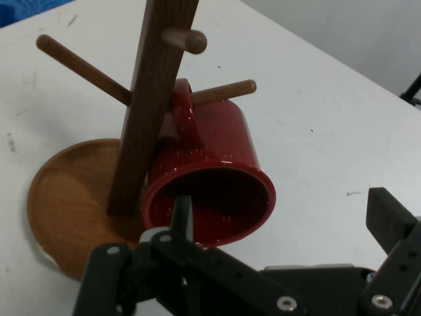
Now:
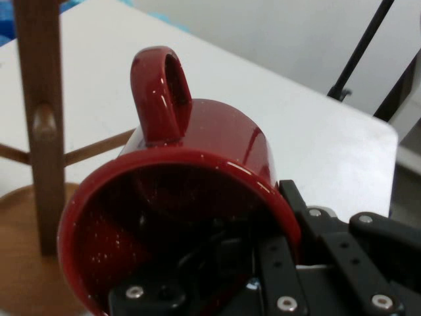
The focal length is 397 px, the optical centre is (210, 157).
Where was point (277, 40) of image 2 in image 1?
[341, 42]
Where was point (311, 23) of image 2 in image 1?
[381, 28]
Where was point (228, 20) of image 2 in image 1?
[293, 15]
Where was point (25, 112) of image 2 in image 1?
[146, 38]
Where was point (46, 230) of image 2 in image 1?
[121, 187]
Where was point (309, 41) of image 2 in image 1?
[376, 47]
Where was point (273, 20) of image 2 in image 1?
[341, 20]
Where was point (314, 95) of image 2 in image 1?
[391, 97]
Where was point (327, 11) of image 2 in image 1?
[402, 17]
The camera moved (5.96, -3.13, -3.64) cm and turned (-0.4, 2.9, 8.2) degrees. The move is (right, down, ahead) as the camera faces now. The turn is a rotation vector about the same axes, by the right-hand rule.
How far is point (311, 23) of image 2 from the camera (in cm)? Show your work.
In image 1: (381, 28)
Lens distortion: small
Without the rotation = (381, 28) rotated by (0.4, -2.9, -8.2) degrees = (338, 6)
Shift in x = 338 - 311 = 27 px
Pixels from centre = 338 - 210 = 128 px
Depth = (focal length * move right - pixels from centre * move ahead) / shift = (397 * 5.96 - 128 * (-3.64)) / 27 = (2366.12 - (-465.92)) / 27 = 2832.04 / 27 = 104.9 cm
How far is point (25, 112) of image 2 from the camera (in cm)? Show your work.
In image 1: (146, 38)
Lens distortion: small
Without the rotation = (146, 38) rotated by (0.4, -2.9, -8.2) degrees = (108, 46)
Shift in x = 108 - 25 = 83 px
Pixels from centre = 108 - 210 = -102 px
Depth = (focal length * move right - pixels from centre * move ahead) / shift = (397 * 5.96 - (-102) * (-3.64)) / 83 = (2366.12 - 371.28) / 83 = 1994.84 / 83 = 24.0 cm
